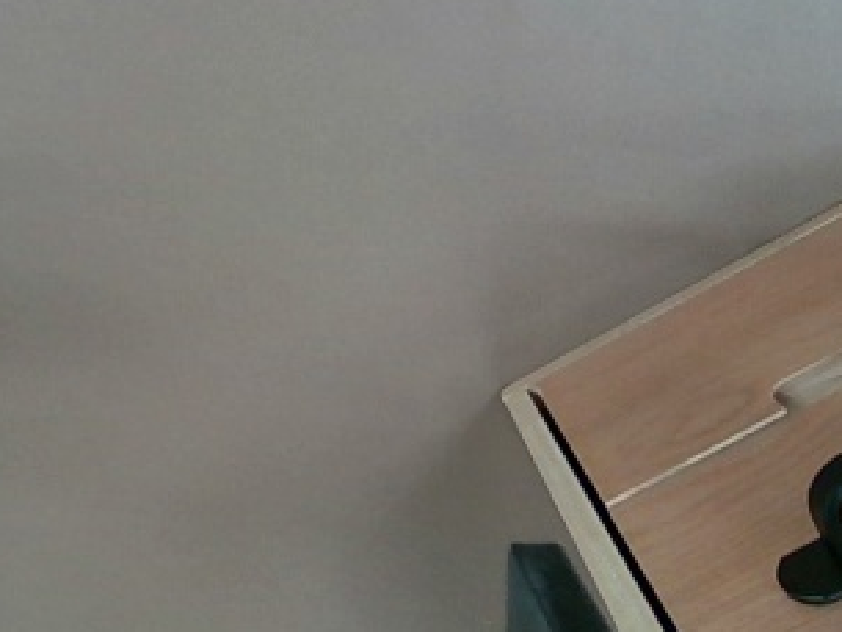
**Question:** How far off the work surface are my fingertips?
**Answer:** 17.7 in

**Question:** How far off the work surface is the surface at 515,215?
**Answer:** 0.0 in

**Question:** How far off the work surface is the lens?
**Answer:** 23.7 in

